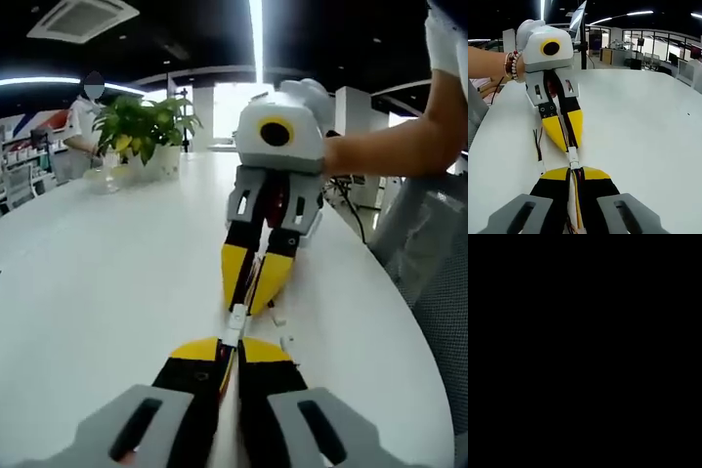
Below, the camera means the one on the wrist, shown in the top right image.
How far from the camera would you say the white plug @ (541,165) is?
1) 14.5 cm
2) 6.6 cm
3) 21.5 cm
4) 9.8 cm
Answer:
1) 14.5 cm
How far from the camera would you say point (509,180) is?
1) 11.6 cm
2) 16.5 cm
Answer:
1) 11.6 cm
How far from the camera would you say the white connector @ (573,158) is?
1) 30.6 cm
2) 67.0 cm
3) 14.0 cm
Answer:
3) 14.0 cm
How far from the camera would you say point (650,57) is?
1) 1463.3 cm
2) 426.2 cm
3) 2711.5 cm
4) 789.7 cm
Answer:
2) 426.2 cm
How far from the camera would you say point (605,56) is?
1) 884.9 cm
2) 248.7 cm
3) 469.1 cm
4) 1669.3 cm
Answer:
3) 469.1 cm
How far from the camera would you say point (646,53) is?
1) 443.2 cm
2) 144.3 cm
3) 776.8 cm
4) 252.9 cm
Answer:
1) 443.2 cm
